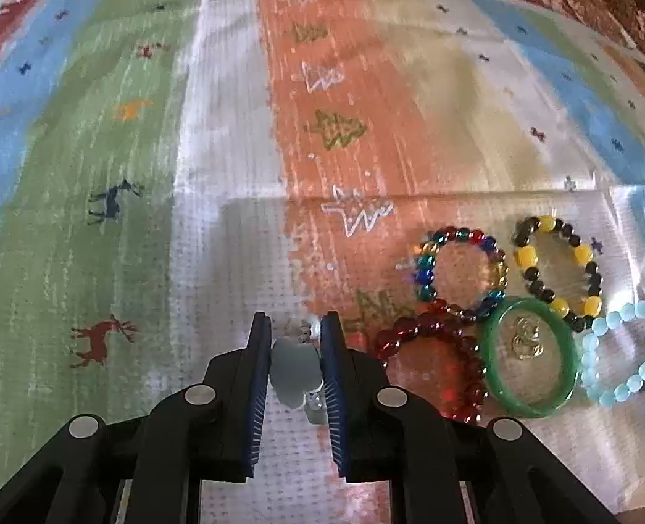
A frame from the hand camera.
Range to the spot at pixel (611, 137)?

about 323 millimetres

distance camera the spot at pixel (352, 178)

about 231 millimetres

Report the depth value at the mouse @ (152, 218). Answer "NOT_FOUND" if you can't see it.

NOT_FOUND

